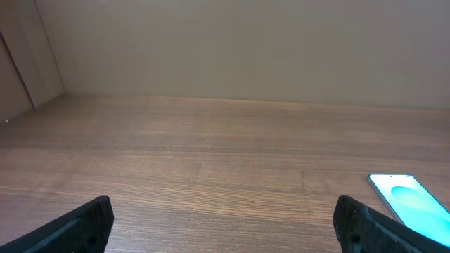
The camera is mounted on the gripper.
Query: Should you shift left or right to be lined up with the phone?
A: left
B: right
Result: B
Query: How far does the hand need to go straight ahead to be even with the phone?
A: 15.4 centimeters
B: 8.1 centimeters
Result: A
